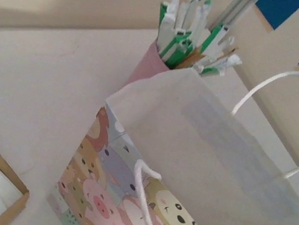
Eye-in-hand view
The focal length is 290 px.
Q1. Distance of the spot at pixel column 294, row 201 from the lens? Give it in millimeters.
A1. Roughly 282 mm from the viewpoint.

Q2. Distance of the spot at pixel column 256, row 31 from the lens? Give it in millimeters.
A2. Roughly 865 mm from the viewpoint.

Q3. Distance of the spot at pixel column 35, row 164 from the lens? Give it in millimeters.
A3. Roughly 438 mm from the viewpoint.

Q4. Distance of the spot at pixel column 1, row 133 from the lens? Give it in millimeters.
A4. Roughly 437 mm from the viewpoint.

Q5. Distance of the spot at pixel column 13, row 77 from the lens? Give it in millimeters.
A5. Roughly 500 mm from the viewpoint.

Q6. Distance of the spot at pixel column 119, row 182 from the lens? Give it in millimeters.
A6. Roughly 248 mm from the viewpoint.

